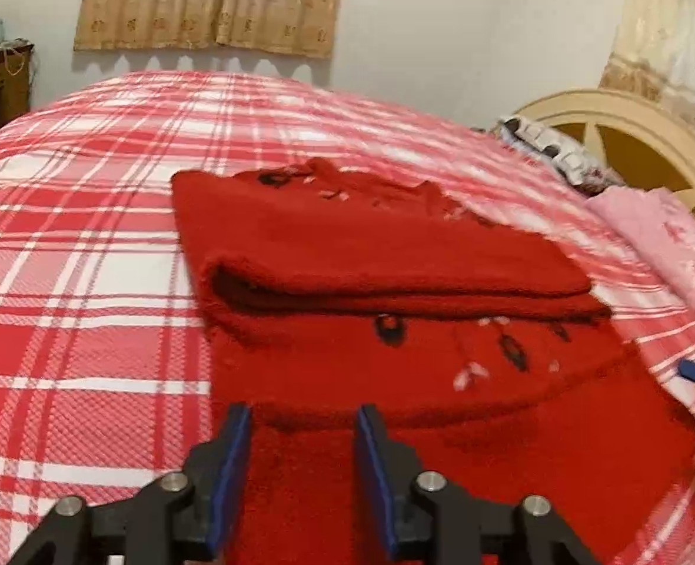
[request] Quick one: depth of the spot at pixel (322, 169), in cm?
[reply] 33.5 cm
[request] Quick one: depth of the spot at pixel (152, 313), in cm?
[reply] 14.8 cm
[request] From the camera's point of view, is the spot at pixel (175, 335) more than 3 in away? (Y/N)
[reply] Y
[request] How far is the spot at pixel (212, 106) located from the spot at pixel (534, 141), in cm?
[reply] 118.9 cm
